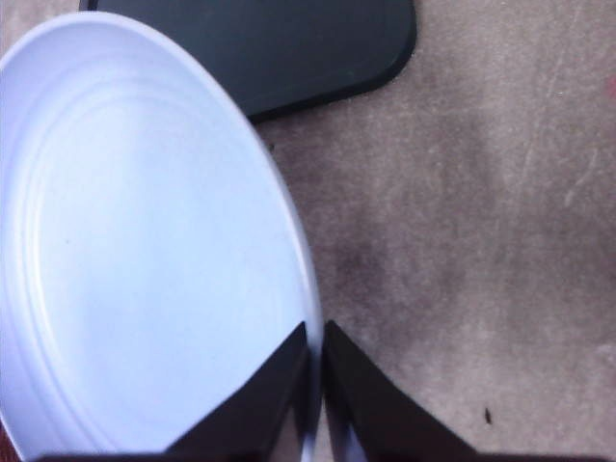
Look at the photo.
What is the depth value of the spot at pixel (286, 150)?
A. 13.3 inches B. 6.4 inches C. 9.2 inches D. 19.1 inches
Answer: C.
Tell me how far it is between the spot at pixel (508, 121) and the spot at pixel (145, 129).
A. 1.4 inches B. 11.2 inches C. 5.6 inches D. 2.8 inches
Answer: C.
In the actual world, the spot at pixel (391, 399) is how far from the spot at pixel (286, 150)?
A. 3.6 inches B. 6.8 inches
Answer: B.
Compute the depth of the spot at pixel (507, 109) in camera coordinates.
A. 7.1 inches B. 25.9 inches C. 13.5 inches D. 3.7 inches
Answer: A.
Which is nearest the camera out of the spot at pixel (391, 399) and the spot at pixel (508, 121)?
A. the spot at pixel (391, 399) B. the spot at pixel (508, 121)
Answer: A.
